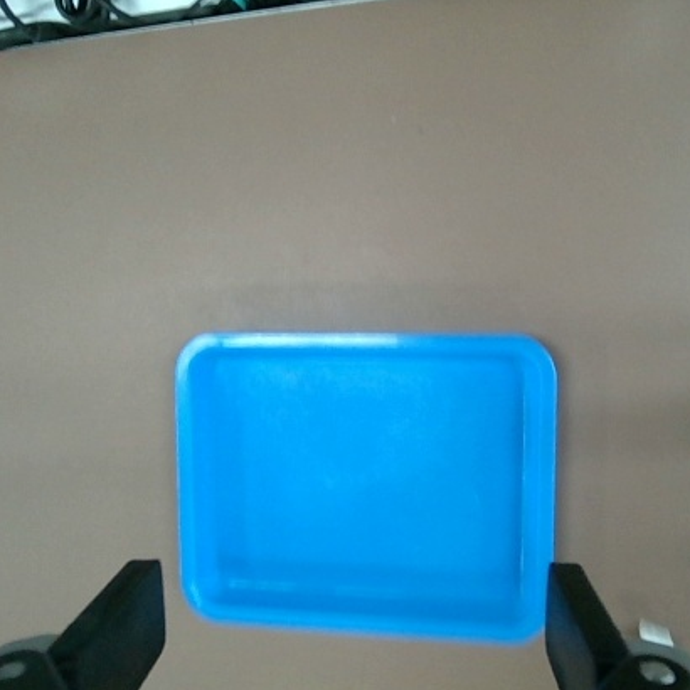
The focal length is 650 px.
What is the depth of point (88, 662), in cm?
11.5
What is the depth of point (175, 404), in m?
0.617
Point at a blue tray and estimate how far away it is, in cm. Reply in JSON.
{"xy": [366, 477], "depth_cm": 59.6}
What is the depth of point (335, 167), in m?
0.581
